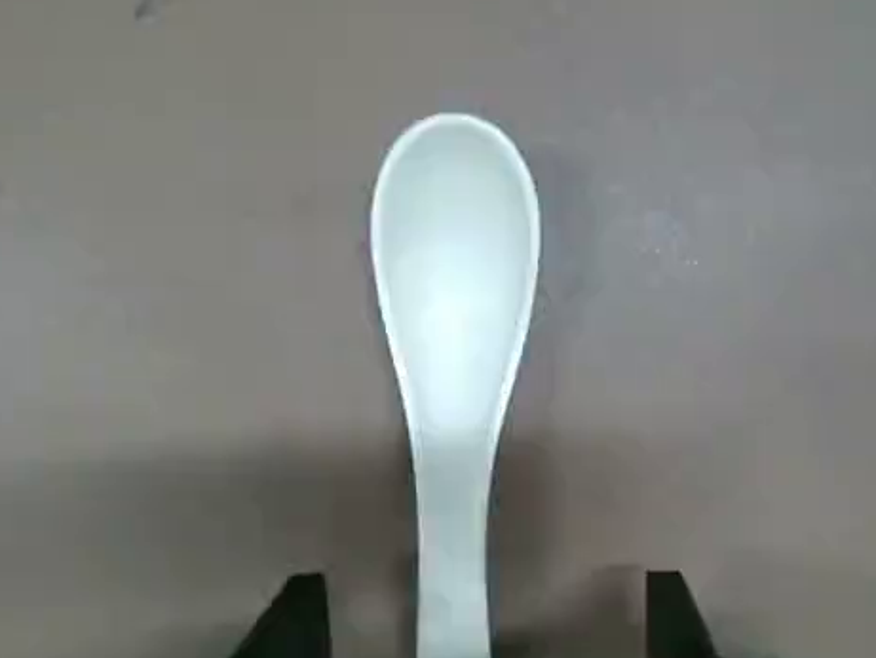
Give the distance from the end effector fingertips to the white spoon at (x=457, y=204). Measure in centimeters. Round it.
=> The distance from the fingertips to the white spoon at (x=457, y=204) is 8 centimeters.
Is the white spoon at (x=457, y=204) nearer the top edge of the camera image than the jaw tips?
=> Yes.
